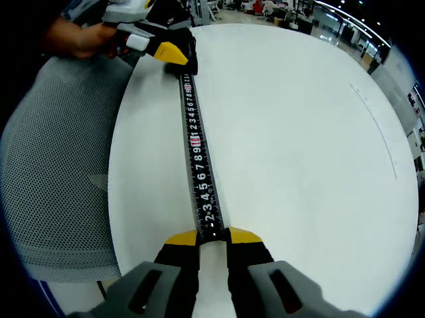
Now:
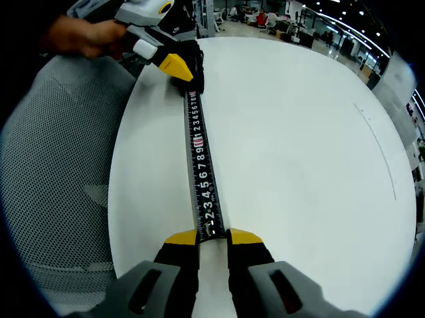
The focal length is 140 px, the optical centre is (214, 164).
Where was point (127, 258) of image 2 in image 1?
[125, 238]
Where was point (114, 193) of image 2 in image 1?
[113, 175]
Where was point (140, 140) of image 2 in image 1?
[137, 124]
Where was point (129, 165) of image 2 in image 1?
[127, 148]
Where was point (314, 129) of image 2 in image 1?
[308, 107]
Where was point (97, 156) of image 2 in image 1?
[98, 143]
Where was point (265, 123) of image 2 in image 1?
[257, 102]
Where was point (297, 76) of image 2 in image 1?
[291, 59]
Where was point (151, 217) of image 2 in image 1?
[148, 194]
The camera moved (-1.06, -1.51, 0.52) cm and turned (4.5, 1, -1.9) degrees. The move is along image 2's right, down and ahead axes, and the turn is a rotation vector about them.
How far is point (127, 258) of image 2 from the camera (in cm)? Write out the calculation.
In image 1: (125, 238)
Lens distortion: too large to triangulate
Estimated depth ≈ 11.0 cm
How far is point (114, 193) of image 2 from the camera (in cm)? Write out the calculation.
In image 1: (113, 175)
Lens distortion: too large to triangulate
Estimated depth ≈ 14.4 cm
